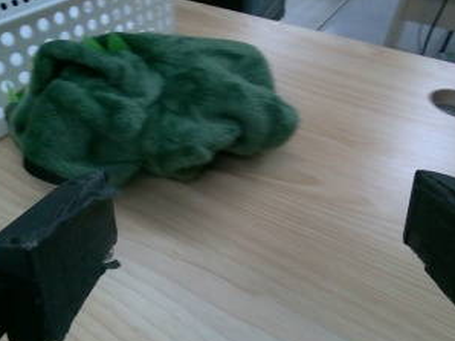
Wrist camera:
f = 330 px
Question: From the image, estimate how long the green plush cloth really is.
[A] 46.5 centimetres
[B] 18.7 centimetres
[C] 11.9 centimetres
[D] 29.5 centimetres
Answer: B

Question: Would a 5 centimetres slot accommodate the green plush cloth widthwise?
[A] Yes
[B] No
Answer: B

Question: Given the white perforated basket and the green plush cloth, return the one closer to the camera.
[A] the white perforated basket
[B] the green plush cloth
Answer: B

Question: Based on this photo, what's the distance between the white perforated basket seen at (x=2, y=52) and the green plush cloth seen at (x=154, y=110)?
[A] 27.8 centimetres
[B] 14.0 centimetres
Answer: B

